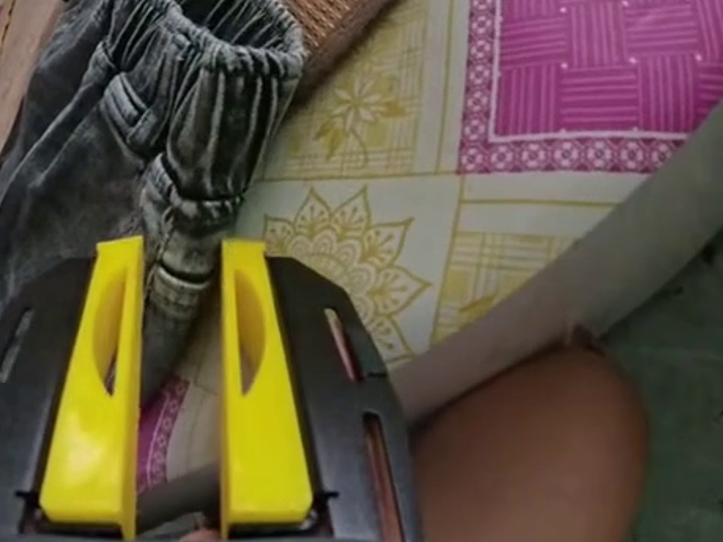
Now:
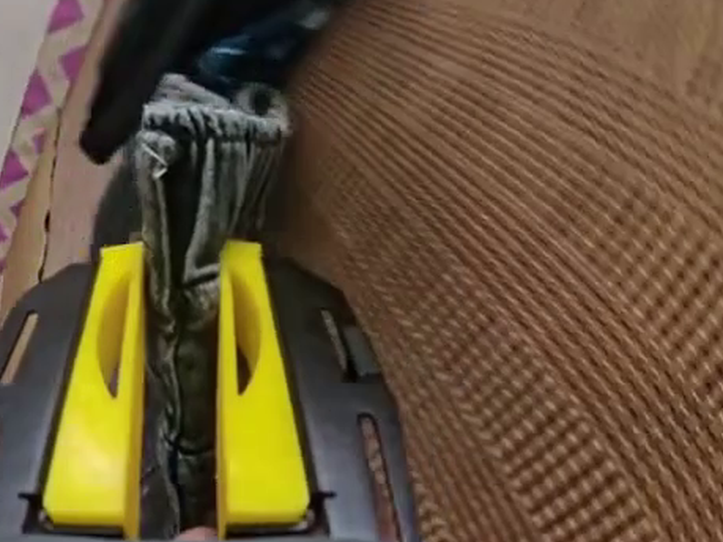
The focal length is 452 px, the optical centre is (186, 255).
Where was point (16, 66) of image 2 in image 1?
out of view
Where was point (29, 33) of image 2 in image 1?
out of view
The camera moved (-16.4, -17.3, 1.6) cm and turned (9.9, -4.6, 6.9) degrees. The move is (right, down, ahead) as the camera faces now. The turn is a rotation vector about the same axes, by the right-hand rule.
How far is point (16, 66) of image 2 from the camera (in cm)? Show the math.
In image 1: out of view, so can't triangulate
Estimated depth ≈ 224.4 cm
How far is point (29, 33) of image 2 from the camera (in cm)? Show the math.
In image 1: out of view, so can't triangulate
Estimated depth ≈ 214.2 cm
